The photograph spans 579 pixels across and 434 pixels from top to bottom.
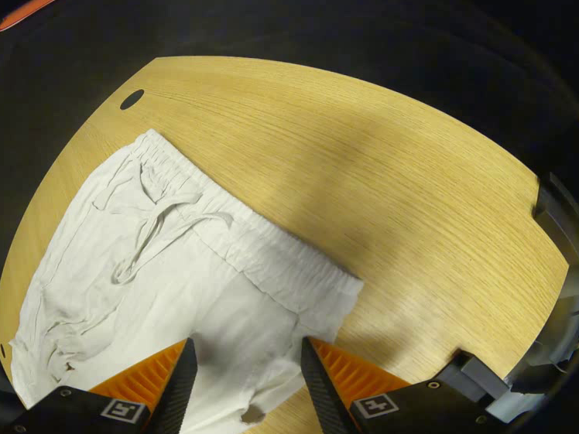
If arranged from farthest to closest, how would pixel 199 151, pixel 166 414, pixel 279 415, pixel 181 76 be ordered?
pixel 181 76
pixel 199 151
pixel 279 415
pixel 166 414

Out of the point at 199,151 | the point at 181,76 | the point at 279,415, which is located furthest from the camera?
the point at 181,76

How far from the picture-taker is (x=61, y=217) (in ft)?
0.79

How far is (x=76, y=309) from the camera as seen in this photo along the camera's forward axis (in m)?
0.17

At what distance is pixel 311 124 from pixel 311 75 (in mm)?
97

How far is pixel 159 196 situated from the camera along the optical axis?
196mm

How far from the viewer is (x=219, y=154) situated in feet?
0.70

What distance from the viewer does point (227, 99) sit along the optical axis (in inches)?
9.78

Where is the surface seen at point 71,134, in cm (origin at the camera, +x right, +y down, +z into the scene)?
(-42.7, -21.5, 33.3)

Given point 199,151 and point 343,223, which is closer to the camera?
point 343,223

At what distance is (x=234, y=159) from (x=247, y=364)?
180 millimetres

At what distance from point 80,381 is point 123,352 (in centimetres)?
10.5

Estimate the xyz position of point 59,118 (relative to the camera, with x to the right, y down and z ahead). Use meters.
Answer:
(-0.420, -0.240, 0.284)

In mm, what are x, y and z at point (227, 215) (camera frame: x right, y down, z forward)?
(-44, -2, 172)

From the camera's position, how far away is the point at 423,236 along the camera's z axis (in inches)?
5.90

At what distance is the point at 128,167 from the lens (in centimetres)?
22.3

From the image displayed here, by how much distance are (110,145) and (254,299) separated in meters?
0.32

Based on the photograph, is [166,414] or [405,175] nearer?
[166,414]

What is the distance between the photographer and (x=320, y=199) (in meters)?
0.17

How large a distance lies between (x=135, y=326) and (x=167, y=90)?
0.36 meters

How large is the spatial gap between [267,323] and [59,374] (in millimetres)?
291

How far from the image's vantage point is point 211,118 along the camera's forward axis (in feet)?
0.78

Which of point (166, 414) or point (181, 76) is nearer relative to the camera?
point (166, 414)
